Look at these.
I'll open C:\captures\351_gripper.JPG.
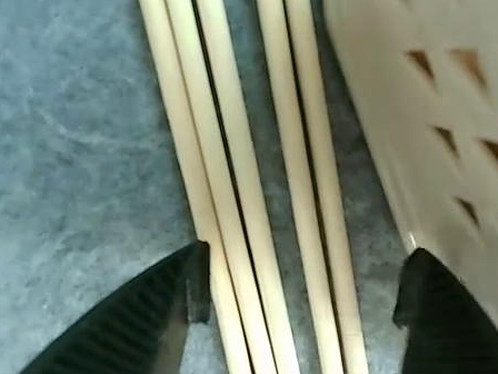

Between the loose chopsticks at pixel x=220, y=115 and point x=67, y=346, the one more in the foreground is point x=67, y=346.
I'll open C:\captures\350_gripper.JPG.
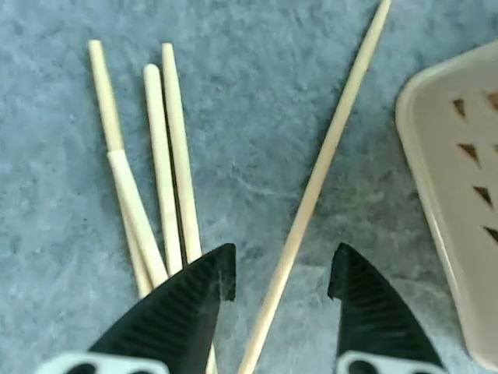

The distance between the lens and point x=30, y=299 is 0.133 m.
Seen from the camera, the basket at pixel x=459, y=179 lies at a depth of 0.131 m.
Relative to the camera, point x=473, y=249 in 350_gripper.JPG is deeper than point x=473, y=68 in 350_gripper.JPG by 0.020 m.
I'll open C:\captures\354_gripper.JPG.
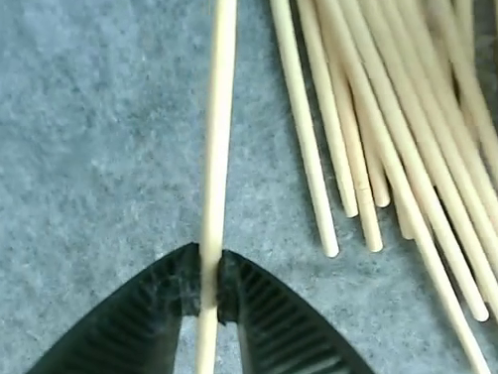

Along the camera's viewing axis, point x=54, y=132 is 0.156 m out.
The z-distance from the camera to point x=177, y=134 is 0.160 m.
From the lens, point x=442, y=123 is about 0.161 m away.
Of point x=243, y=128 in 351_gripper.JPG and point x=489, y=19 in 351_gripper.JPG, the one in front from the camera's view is point x=489, y=19 in 351_gripper.JPG.
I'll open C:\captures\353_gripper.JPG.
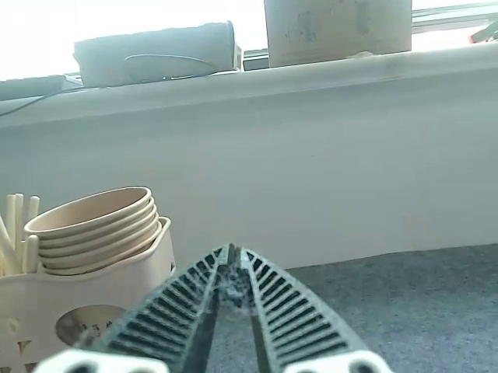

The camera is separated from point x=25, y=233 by 0.194 m.
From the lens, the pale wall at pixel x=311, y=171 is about 0.465 m away.
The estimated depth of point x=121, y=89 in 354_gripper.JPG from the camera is 0.155 m.
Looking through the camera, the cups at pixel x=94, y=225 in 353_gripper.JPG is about 0.190 m away.
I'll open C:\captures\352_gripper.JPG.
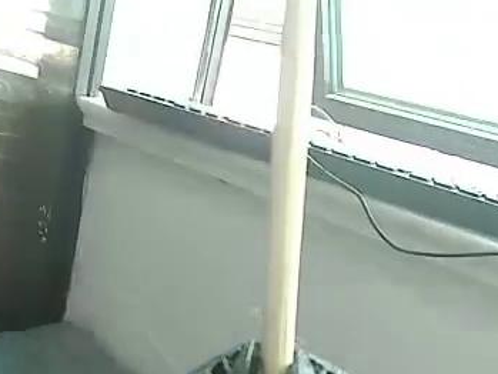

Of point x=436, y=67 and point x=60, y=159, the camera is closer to point x=60, y=159.
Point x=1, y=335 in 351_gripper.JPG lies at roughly 0.125 m from the camera.
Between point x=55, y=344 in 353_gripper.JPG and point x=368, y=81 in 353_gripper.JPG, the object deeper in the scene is point x=368, y=81 in 353_gripper.JPG.
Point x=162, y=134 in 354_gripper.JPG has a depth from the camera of 0.160 m.
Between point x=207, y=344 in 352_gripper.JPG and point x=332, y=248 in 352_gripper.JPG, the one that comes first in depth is point x=332, y=248 in 352_gripper.JPG.
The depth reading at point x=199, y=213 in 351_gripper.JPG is 0.123 m.
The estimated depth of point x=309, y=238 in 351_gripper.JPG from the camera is 0.131 m.
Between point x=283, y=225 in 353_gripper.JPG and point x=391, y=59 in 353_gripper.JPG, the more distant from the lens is point x=283, y=225 in 353_gripper.JPG.
